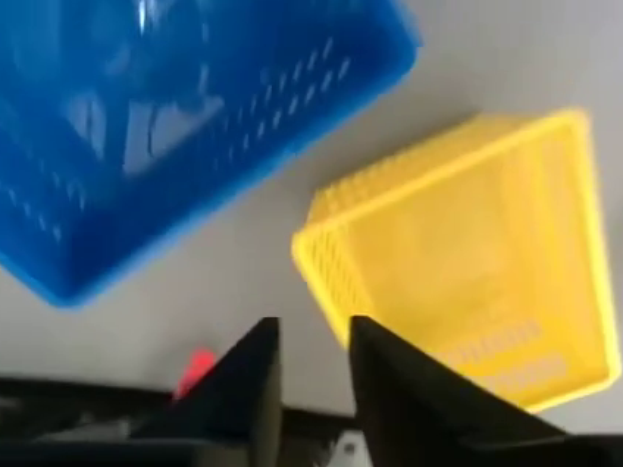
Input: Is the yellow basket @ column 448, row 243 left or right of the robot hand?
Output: The yellow basket @ column 448, row 243? right.
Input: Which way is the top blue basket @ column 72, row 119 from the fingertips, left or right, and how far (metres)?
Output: For the top blue basket @ column 72, row 119: 0.101 m left.
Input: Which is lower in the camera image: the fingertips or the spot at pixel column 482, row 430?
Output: The spot at pixel column 482, row 430 is lower in the camera image.
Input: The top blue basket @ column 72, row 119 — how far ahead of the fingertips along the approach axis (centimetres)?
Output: Around 11.9 cm to go.
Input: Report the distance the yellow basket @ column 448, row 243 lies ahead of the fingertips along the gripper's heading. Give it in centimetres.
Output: Still 14.6 cm.
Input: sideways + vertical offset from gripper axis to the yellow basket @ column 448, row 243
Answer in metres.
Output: In the gripper's own frame, pointing the fingers straight at the yellow basket @ column 448, row 243 calls for a shift of 0.079 m right and 0.025 m down.
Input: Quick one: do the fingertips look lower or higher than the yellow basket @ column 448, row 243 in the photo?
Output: The fingertips are lower in the photo.
